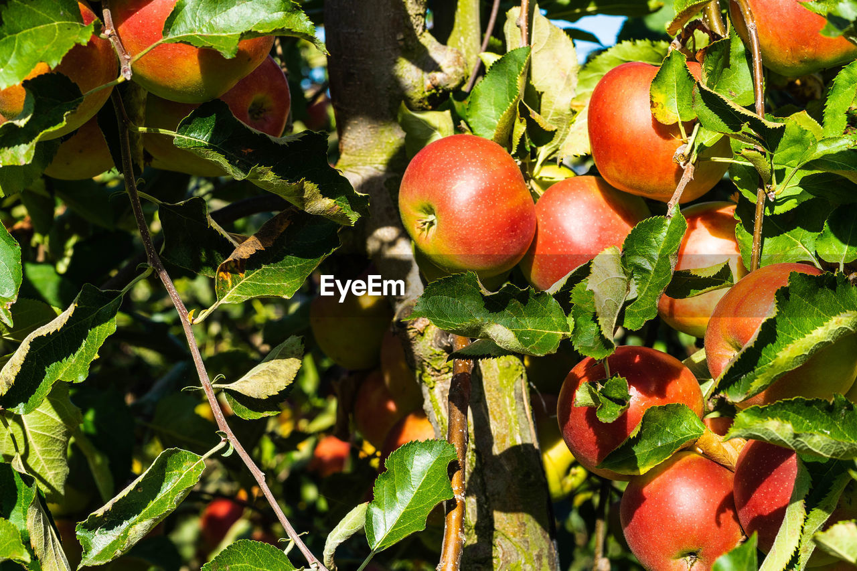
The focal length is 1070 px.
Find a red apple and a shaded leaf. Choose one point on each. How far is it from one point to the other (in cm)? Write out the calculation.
Red apple: at (643, 395), depth ≈ 54.5 cm
Shaded leaf: at (495, 313), depth ≈ 52.7 cm
Difference across the image ≈ 8.8 cm
Depth difference = 54.5 - 52.7 = 1.8 cm
Distance = sqrt(difference across the image^2 + depth difference^2) = sqrt(8.8^2 + 1.8^2) = 9.0 cm
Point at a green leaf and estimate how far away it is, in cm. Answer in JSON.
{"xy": [272, 162], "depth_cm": 55.8}
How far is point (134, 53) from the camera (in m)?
0.539
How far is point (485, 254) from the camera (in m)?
0.628
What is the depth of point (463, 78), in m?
0.761
